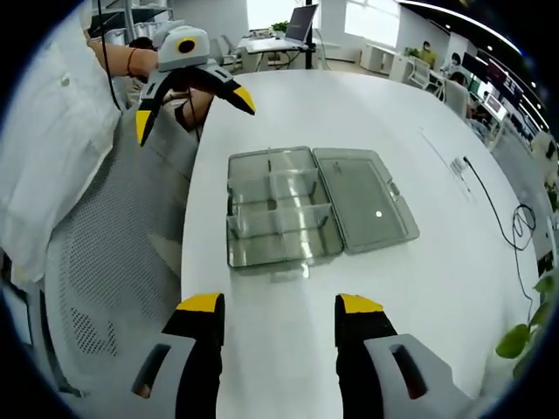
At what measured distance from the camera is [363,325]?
0.067 m

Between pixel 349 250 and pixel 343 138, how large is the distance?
0.845 feet

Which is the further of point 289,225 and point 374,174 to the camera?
point 374,174

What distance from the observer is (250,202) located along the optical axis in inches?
10.28

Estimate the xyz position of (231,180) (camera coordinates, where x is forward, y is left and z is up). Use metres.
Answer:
(0.216, 0.060, 0.040)

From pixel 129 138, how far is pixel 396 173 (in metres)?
0.465

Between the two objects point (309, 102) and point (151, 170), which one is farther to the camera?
point (309, 102)

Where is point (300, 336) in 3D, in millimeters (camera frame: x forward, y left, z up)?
(170, -22, -135)

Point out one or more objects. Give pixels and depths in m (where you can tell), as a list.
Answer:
- white table (288, 104): 0.423 m
- grey mesh chair (113, 252)

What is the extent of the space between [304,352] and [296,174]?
211mm

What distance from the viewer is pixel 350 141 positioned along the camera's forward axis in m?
0.334

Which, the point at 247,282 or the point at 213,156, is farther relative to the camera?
the point at 213,156

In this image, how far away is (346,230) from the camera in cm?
20.2

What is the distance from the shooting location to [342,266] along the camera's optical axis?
211 millimetres

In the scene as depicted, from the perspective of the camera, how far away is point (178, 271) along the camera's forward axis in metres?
0.228

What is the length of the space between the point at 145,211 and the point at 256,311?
0.205 meters

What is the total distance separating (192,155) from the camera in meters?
0.339

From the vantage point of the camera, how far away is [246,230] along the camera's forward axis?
0.713 feet
